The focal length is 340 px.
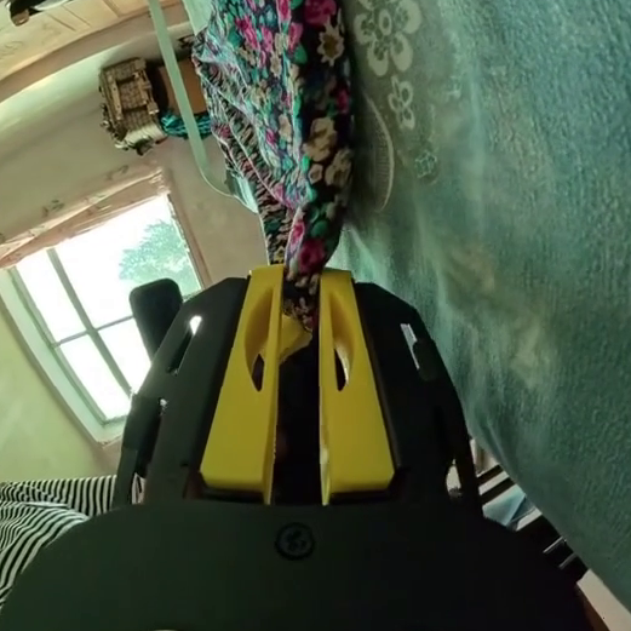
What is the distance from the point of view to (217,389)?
77mm

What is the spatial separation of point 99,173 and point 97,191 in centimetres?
16.2

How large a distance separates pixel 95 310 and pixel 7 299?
0.994 meters

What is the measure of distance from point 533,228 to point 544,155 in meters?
0.018

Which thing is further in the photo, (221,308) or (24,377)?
(24,377)

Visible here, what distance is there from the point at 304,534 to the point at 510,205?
0.087 m

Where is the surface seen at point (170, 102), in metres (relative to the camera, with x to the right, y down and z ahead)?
(-0.951, -1.392, 1.835)

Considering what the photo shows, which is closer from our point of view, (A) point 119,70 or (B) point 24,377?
(A) point 119,70

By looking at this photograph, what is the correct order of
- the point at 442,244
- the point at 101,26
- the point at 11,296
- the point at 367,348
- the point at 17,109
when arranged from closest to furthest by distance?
the point at 367,348
the point at 442,244
the point at 101,26
the point at 17,109
the point at 11,296

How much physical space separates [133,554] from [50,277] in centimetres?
390.8

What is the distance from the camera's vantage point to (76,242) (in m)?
2.774

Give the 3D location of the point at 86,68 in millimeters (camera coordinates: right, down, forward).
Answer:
(-1397, -1488, 1431)

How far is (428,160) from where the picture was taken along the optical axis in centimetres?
10.4

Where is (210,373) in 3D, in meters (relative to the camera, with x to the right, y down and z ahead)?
(-0.025, 0.014, 0.079)

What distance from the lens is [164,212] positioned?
2887 mm

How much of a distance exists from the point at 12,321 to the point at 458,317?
13.559 feet

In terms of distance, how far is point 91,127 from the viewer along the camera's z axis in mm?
2198

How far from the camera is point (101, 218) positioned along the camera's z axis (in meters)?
2.577

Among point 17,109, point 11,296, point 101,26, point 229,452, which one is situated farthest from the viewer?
point 11,296

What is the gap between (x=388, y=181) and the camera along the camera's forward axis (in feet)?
0.439

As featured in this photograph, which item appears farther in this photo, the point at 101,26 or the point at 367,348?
the point at 101,26

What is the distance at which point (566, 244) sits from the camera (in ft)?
0.212

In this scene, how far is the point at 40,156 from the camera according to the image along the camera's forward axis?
2154 millimetres
